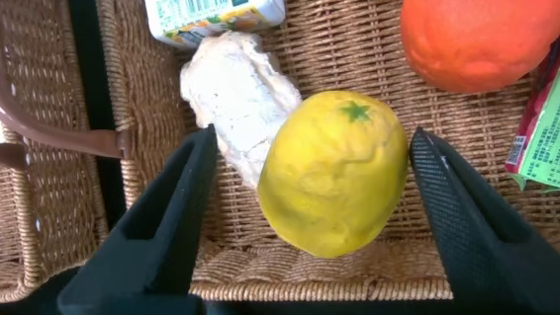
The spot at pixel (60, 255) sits 241mm from the camera.
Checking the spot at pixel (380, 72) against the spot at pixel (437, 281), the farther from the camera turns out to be the spot at pixel (380, 72).
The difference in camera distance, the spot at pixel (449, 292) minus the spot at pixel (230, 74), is -43mm.
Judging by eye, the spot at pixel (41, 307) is 309mm from the camera.
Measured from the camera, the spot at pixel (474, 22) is 130mm away.
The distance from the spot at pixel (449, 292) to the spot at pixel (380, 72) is 133mm.
